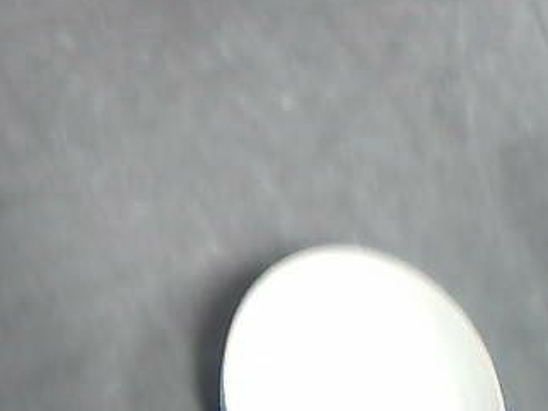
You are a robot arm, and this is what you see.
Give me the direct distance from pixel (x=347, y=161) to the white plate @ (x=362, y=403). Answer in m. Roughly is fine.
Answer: 0.20 meters
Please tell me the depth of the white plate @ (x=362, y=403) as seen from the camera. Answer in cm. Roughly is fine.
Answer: 52 centimeters
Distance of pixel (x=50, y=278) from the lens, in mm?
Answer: 491 millimeters
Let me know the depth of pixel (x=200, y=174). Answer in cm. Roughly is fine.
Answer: 58 centimeters
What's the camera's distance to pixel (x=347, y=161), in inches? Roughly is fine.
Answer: 25 inches
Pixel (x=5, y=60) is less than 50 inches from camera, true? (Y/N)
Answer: Y
